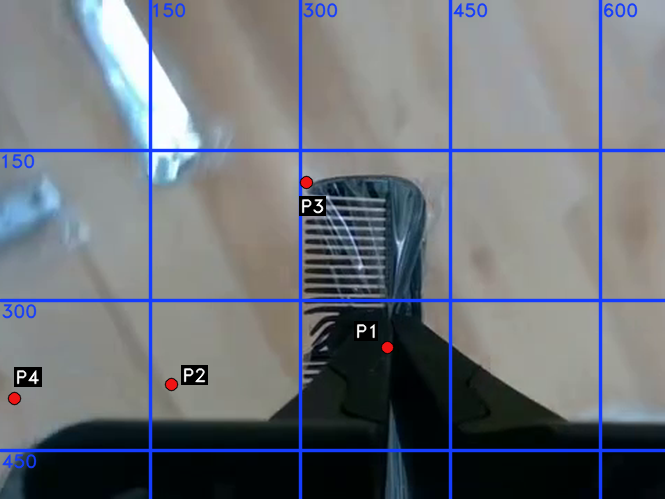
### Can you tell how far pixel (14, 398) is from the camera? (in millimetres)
160

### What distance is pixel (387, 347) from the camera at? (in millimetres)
83

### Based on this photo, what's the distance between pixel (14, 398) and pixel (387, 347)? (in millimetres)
148

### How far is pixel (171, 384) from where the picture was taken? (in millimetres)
173

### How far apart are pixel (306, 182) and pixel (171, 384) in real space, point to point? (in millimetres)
96

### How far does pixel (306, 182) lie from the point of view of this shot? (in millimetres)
188

